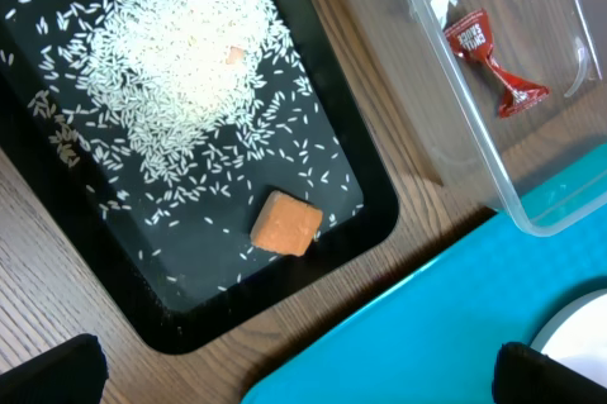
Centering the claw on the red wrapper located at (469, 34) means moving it 115 millimetres right and 58 millimetres up.
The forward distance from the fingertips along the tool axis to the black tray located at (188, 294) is 166 millimetres.
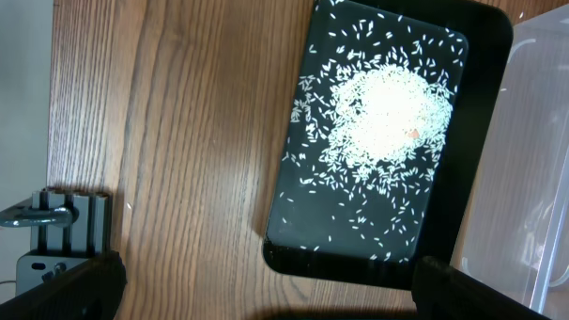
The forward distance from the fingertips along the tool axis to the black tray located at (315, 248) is 173 millimetres.
